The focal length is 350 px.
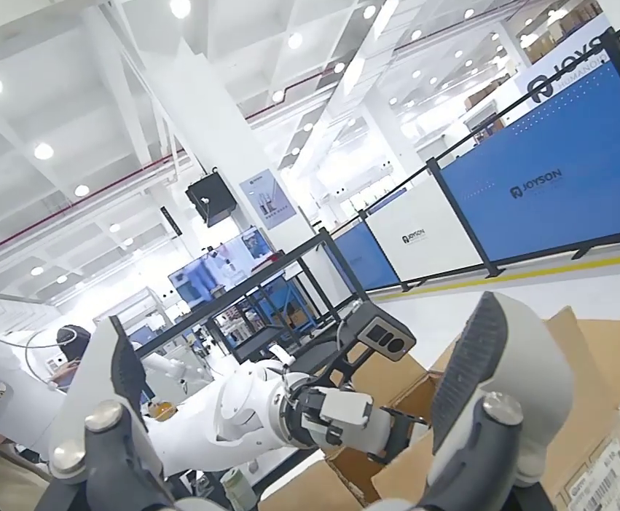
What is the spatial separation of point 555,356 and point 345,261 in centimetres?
97.7

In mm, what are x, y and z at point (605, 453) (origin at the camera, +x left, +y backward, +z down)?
(-271, -300, 181)

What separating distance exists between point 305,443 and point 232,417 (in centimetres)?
10.1

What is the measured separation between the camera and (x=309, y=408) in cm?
30.0

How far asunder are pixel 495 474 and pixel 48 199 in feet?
22.353

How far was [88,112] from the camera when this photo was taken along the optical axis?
4.727m

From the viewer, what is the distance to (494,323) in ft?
0.284

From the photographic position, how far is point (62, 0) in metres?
3.227

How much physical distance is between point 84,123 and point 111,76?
34.38 inches

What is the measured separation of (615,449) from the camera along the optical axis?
0.304 meters

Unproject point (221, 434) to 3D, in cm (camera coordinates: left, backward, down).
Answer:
(10.4, -39.5, 20.7)

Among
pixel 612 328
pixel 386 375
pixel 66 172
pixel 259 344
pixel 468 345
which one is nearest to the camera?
pixel 468 345

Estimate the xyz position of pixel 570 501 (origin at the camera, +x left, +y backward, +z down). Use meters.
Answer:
(-0.227, -0.282, 0.215)

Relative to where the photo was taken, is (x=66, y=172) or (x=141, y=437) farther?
(x=66, y=172)

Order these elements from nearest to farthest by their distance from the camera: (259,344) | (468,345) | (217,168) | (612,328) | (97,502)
(97,502), (468,345), (612,328), (259,344), (217,168)

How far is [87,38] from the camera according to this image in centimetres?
393.7

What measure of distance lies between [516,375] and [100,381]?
10.0 centimetres

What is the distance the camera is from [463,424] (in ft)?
0.242

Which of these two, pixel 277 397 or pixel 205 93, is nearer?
pixel 277 397

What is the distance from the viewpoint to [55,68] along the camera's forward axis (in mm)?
4004

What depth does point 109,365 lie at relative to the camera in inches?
3.58

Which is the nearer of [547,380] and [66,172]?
[547,380]

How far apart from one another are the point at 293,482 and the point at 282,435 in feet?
0.742
